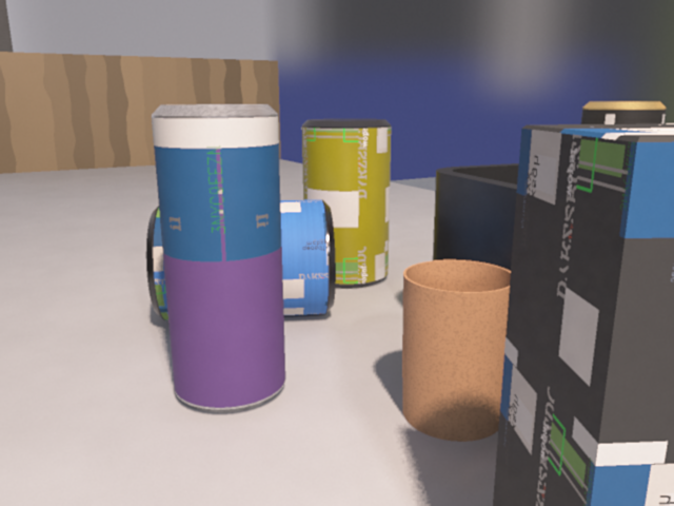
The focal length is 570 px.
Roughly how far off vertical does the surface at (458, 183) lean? 0 deg.
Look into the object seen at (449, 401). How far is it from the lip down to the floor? 56 millimeters.
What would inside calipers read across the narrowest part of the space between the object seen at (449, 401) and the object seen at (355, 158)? 154 millimeters.
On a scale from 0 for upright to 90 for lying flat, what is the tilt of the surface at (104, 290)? 90 deg.
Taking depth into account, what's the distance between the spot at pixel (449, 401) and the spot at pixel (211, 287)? 108 millimeters.
